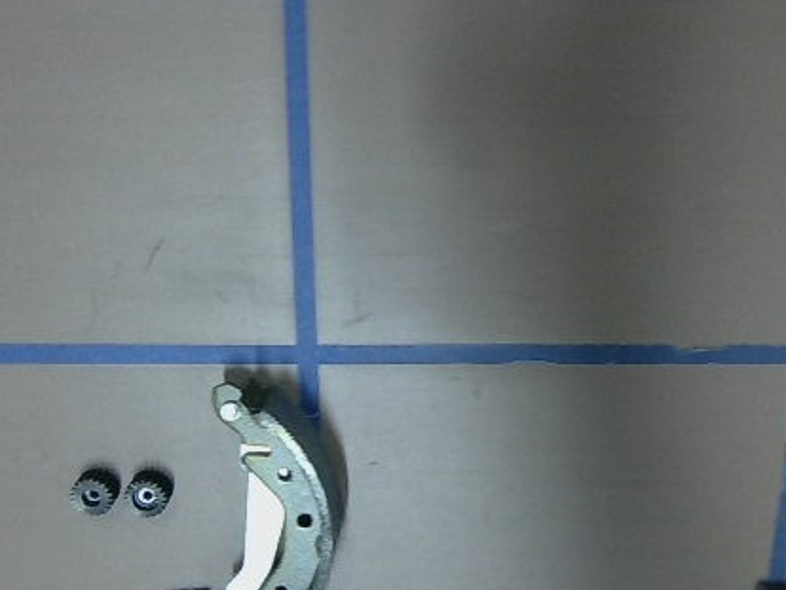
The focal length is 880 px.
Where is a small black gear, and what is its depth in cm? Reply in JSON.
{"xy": [93, 492], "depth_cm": 44.6}
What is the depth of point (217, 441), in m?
0.441
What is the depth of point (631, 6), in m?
0.383
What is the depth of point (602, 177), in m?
0.403
